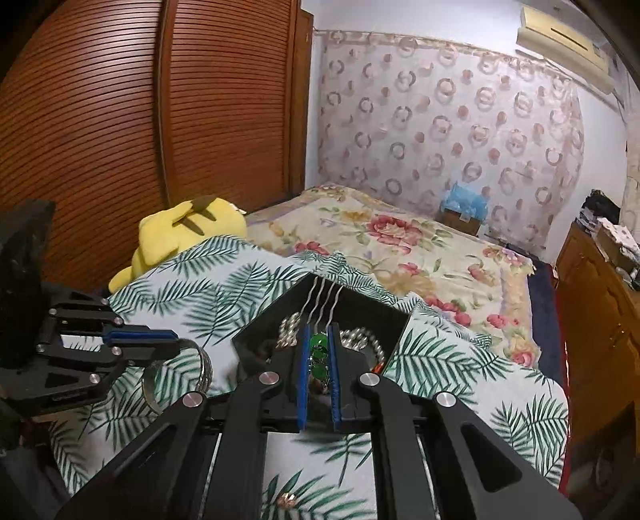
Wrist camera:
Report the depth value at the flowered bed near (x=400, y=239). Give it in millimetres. It's 1067 mm away.
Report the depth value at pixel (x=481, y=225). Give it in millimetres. It's 1534 mm away.
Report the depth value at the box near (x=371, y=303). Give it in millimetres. It's 258 mm away.
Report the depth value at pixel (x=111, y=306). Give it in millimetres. It's 290 mm away.
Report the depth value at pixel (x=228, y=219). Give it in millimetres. It's 717 mm away.
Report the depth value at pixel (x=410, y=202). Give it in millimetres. It's 1942 mm away.
